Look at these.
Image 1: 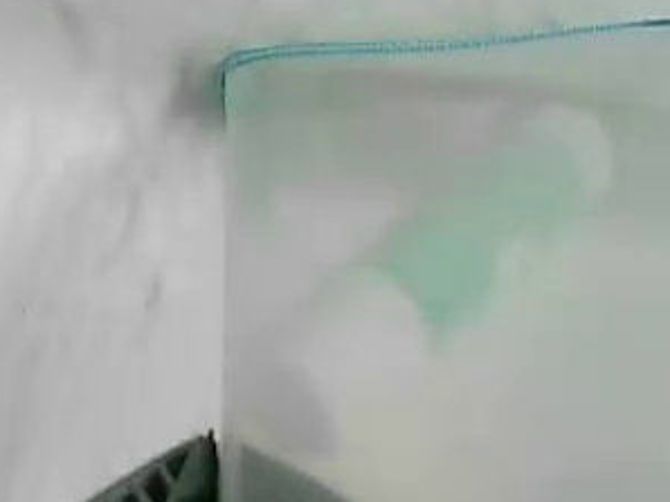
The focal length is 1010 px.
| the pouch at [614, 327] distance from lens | 10.0in |
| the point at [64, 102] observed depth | 10.0in |
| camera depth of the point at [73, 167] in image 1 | 10.0in |
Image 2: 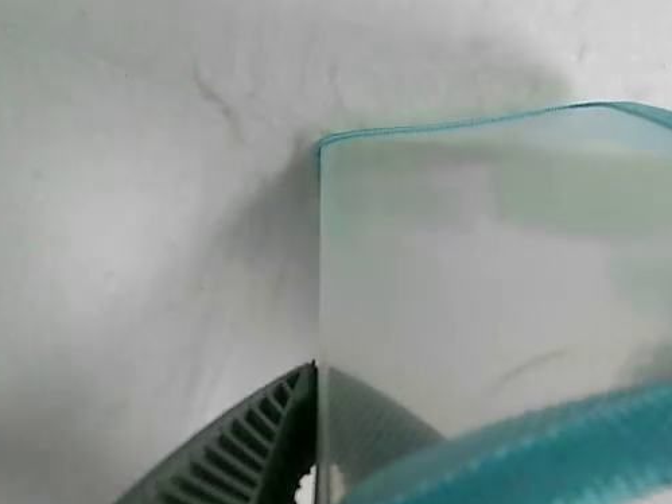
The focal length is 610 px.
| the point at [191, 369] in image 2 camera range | 10.5in |
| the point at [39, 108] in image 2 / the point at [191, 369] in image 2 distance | 5.0in |
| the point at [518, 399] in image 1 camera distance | 9.6in |
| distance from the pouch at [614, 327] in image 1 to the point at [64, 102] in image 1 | 5.8in |
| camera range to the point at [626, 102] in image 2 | 10.1in |
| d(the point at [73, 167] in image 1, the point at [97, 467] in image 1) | 3.1in |
